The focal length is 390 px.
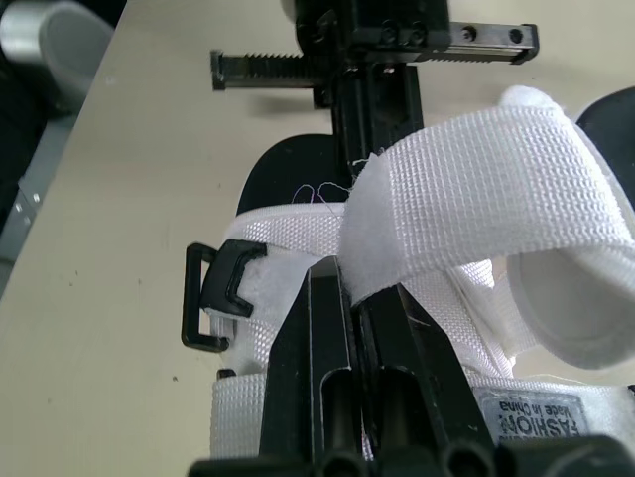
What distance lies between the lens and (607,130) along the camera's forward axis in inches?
6.55

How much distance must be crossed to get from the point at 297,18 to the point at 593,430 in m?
0.15

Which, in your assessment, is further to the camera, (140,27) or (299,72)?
(140,27)

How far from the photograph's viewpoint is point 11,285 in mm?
159

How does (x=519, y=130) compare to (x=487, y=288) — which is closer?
(x=519, y=130)

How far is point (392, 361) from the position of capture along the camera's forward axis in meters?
0.06

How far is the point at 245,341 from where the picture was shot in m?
0.10

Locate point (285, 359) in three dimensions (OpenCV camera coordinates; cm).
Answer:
(-0.6, 1.9, 6.4)

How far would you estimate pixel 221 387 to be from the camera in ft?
0.29

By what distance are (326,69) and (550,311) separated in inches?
4.46

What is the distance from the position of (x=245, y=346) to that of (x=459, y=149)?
73mm

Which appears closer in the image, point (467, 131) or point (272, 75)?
point (467, 131)

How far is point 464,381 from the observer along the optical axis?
61 millimetres

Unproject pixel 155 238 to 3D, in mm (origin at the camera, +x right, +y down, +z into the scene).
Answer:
(-72, -2, 167)

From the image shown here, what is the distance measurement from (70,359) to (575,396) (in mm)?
170

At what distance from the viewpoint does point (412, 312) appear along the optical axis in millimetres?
72

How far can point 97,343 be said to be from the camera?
0.502ft

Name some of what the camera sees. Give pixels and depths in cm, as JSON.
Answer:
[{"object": "white strap", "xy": [485, 189], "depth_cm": 6.4}]
